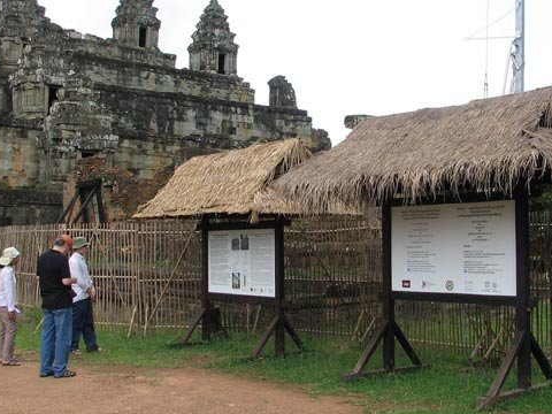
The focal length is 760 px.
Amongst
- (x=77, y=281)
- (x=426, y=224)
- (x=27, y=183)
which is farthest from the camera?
(x=27, y=183)

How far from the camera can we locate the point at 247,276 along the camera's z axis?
35.5 ft

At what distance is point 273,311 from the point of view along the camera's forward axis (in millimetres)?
12572

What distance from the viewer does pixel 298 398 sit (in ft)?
27.0

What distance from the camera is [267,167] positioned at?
10.4 metres

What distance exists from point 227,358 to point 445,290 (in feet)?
11.5

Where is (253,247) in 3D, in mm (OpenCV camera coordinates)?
(-319, 581, 10793)

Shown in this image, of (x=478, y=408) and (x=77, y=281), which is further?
(x=77, y=281)

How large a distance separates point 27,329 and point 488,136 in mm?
9271

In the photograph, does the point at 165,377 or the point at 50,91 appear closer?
the point at 165,377

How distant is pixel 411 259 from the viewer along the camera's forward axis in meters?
8.79

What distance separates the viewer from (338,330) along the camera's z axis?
11.6 metres

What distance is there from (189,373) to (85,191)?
30.2 feet

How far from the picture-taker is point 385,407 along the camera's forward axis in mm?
7657

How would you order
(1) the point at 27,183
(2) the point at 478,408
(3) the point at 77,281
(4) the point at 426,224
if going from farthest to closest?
1. (1) the point at 27,183
2. (3) the point at 77,281
3. (4) the point at 426,224
4. (2) the point at 478,408

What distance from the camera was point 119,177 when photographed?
1936cm

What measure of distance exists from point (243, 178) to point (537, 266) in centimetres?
409

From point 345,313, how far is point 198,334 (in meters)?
2.59

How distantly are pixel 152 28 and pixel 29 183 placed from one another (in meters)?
13.5

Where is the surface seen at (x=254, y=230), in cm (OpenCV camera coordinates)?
(-30, 33, 1075)

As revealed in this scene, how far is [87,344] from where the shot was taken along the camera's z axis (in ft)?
37.6

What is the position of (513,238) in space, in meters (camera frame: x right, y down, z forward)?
(2.45, 0.33, 7.78)

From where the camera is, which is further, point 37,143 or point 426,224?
point 37,143
